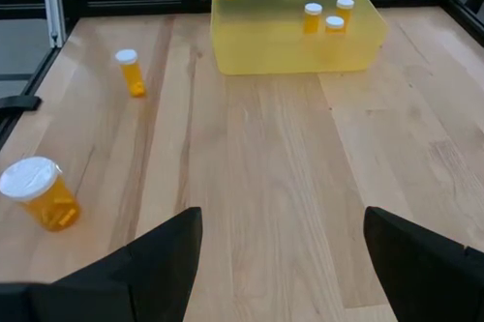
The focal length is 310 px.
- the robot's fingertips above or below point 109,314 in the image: above
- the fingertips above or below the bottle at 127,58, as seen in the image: below
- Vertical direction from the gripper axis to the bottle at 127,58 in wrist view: up
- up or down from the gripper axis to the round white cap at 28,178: down
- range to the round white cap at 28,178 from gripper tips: 259 mm
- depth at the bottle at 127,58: 400 mm
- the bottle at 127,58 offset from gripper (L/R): 172 mm left
